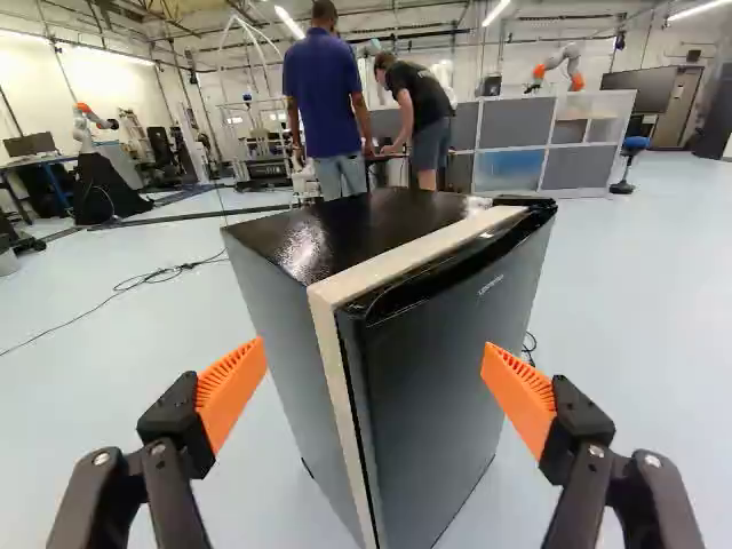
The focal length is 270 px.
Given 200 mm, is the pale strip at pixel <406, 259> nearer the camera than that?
No
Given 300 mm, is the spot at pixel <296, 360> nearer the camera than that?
No
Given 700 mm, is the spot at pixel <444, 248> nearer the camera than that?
Yes
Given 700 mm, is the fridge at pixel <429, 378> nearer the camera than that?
Yes
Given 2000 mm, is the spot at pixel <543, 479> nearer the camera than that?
Yes
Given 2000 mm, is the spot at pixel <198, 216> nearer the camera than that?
No
